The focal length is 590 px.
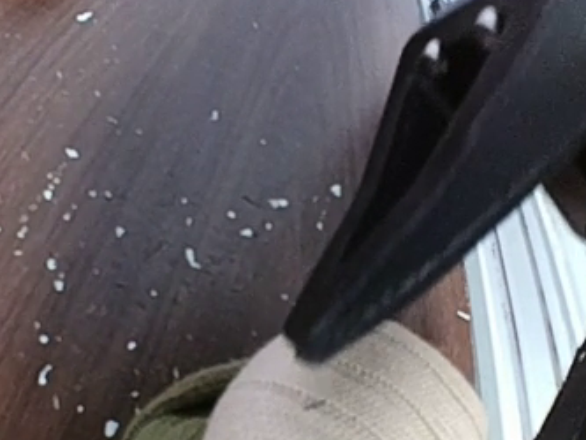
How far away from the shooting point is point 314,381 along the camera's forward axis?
0.331 ft

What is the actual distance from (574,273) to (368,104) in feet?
0.48

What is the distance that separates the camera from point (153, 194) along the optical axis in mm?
169

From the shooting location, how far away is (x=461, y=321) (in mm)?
216

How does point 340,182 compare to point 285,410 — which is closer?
point 285,410

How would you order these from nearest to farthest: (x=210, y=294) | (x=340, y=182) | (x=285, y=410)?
(x=285, y=410) → (x=210, y=294) → (x=340, y=182)

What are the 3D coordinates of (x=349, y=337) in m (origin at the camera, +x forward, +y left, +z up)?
(0.087, -0.008, -0.017)

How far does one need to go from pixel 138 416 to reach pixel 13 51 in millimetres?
126

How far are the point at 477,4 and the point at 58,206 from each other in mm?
111

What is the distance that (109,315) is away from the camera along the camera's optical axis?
0.14 metres

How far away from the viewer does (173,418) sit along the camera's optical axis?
0.12 metres

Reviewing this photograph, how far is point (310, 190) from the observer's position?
213mm

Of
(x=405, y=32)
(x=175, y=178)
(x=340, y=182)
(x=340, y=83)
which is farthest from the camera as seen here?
(x=405, y=32)

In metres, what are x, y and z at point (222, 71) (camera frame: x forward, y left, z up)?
(0.233, 0.028, 0.060)

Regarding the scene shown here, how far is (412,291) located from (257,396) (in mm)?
34

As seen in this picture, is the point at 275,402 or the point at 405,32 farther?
the point at 405,32

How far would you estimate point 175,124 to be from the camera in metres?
0.20

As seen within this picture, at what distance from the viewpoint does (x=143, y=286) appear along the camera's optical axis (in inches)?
5.77

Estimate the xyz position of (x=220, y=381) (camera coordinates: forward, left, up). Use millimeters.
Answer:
(124, 16, -35)

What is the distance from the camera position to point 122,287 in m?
0.14

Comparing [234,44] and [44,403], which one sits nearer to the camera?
[44,403]

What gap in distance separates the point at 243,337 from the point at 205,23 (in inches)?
6.10

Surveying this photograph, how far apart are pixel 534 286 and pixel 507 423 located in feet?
0.31
